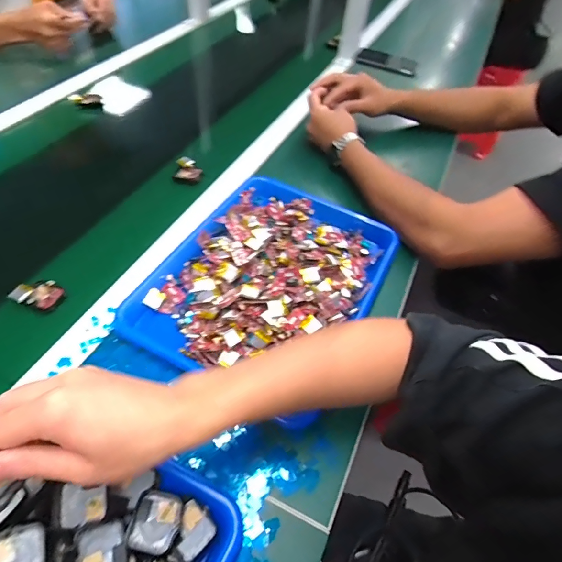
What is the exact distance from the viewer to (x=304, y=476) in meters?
0.357

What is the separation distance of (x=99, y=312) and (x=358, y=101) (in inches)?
22.53

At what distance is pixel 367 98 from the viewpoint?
2.291 ft

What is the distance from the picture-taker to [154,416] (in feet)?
0.815

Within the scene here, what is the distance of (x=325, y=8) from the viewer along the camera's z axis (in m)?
1.640

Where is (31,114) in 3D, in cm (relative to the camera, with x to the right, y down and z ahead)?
(-45.3, -30.2, 68.6)

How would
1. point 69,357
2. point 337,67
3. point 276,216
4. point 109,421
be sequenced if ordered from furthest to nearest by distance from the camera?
point 337,67, point 276,216, point 69,357, point 109,421

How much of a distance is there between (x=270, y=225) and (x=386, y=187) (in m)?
0.185

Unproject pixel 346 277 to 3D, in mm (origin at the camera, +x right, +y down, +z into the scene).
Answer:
(86, -5, 509)

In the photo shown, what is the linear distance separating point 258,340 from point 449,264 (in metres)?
0.302

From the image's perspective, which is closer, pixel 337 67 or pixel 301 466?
pixel 301 466

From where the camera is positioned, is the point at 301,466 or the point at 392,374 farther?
the point at 301,466

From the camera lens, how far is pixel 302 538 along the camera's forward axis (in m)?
0.326

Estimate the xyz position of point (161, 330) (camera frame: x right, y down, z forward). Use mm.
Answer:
(-135, 56, 423)

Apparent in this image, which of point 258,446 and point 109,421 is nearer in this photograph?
point 109,421

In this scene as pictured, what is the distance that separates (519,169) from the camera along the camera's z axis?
97.8 cm

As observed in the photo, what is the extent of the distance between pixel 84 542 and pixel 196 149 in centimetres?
137.2

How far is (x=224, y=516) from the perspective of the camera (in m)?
0.310

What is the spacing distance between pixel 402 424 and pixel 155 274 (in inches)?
12.66

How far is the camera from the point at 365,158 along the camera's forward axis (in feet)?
2.024

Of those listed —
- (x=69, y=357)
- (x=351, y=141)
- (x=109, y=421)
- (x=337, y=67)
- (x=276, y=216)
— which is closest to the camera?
(x=109, y=421)

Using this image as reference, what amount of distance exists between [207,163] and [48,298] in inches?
44.54

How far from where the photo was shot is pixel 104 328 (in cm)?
43.0
